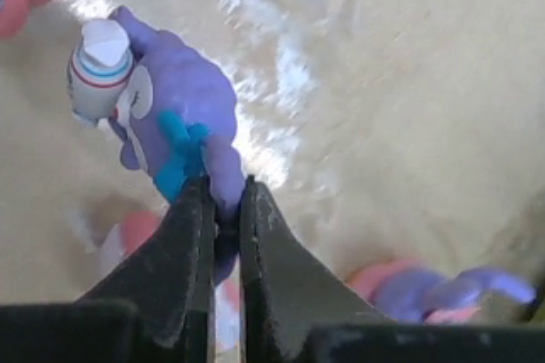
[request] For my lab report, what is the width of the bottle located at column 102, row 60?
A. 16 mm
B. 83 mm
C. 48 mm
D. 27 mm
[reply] A
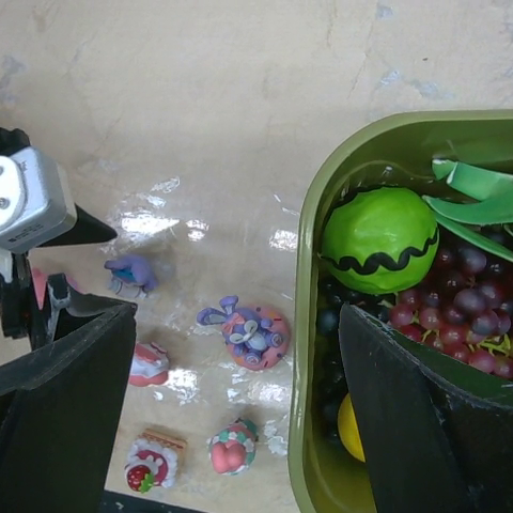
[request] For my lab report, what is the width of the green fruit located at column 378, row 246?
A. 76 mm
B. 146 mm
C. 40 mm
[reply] A
